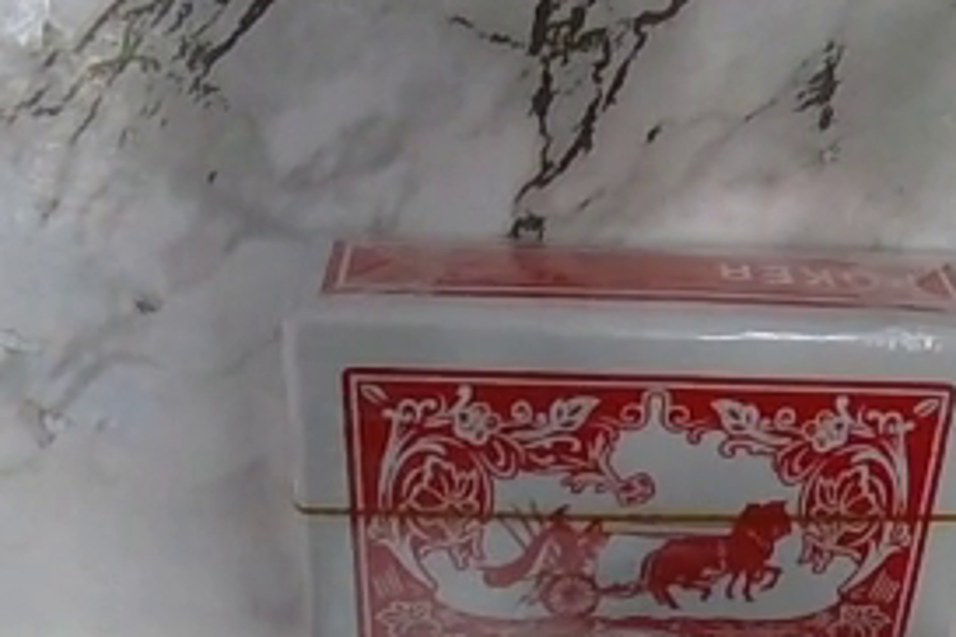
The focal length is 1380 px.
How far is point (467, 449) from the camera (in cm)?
12.3
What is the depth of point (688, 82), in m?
0.125
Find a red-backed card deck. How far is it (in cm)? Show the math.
Pixel: (635, 614)
Opposite edges: (313, 614), (950, 614)
Span in the image = 950 - 313 = 637 px
Actual span ≈ 6.3 cm
Distance = focal length · actual span / span in the image = 1380 · 6.3 / 637 = 13.6 cm
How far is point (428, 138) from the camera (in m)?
0.126
